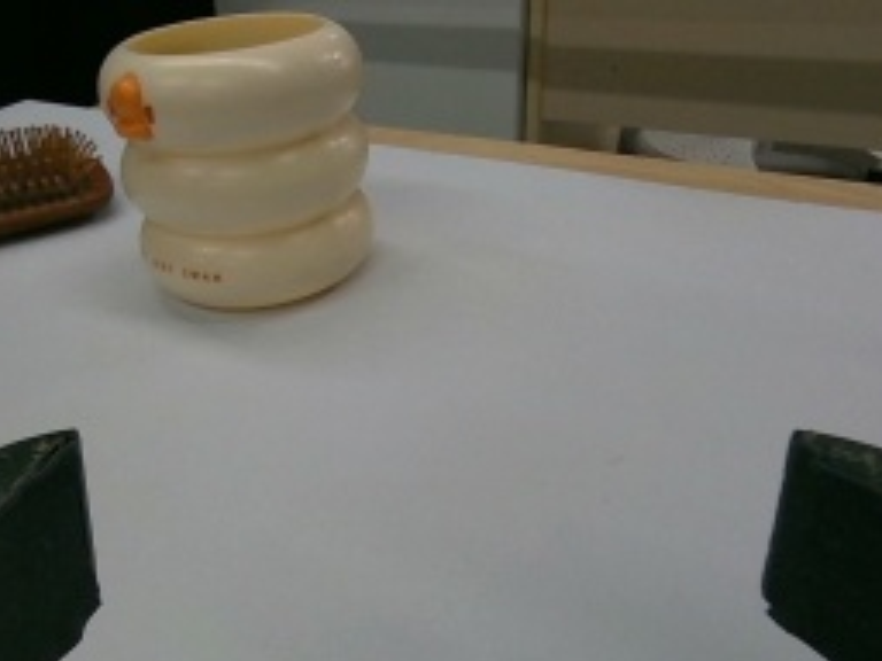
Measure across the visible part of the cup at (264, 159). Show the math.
Real size ≈ 9.8 cm
Edge pixels: (121, 172), (368, 151)
Size in pixels = sqrt((368 - 121)^2 + (172 - 151)^2) = 248 px
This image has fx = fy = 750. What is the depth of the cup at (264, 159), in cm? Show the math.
Depth = focal length * real size / size in pixels = 750 * 9.8 / 248 = 29.6 cm
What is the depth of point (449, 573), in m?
0.194
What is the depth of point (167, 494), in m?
0.227
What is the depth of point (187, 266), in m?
0.301
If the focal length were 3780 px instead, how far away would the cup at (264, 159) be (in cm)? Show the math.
Depth = focal length * real size / size in pixels = 3780 * 9.8 / 248 = 149.4 cm
